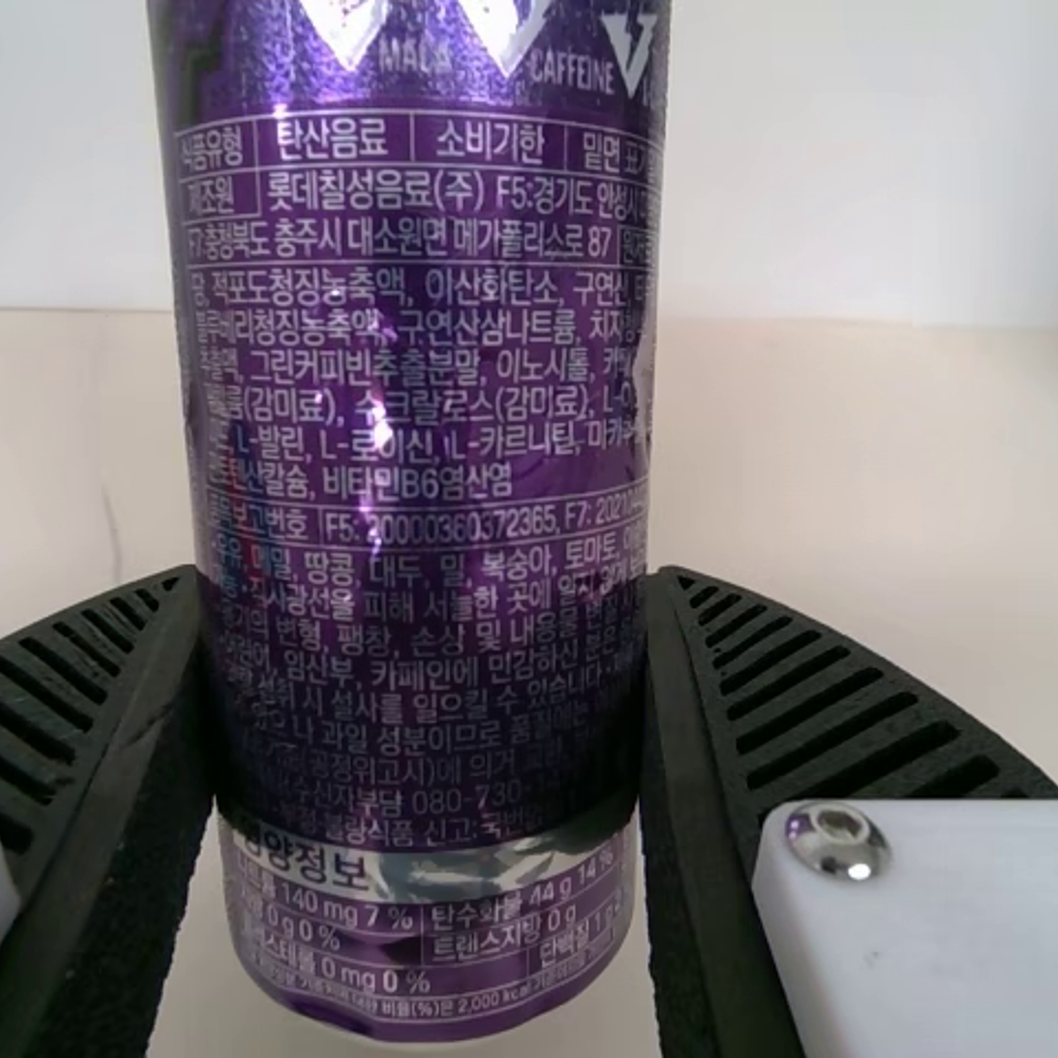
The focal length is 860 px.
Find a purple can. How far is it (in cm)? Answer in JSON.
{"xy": [424, 441], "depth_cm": 8.5}
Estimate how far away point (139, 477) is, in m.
0.233
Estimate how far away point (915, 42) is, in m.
0.252
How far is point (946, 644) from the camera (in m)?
0.215
